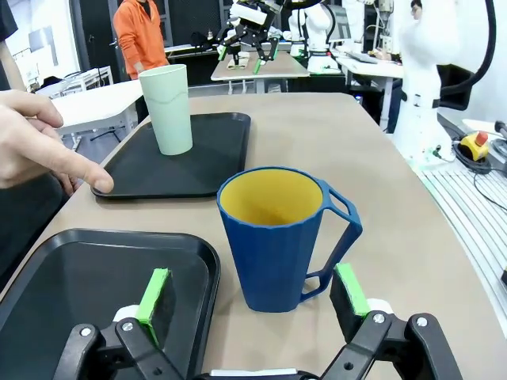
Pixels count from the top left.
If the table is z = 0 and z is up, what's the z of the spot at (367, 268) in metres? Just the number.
0.000
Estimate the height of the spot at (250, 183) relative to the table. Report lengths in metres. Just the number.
0.106
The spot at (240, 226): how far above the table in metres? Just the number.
0.114
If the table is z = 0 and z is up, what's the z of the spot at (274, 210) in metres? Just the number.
0.075
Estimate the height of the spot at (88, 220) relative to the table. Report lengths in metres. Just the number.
0.000
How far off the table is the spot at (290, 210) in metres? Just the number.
0.077
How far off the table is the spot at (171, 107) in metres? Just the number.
0.097
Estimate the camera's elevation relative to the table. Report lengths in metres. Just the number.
0.233
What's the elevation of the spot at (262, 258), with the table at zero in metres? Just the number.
0.087
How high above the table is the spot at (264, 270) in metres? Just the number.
0.073
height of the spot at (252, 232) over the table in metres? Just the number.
0.111
